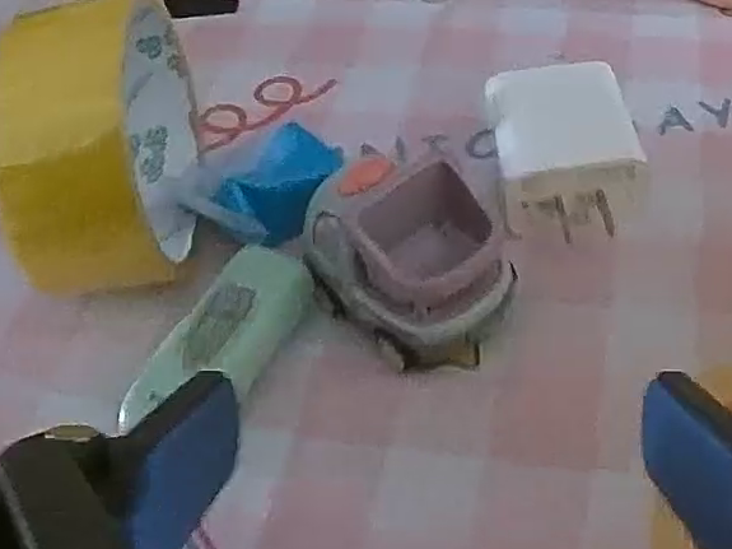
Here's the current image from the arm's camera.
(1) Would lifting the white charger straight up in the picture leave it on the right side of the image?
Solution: yes
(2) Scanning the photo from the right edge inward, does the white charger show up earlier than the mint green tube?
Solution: yes
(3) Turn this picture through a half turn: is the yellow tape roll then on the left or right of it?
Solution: right
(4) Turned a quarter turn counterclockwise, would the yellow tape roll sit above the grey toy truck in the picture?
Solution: no
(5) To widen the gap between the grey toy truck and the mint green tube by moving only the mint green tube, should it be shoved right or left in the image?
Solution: left
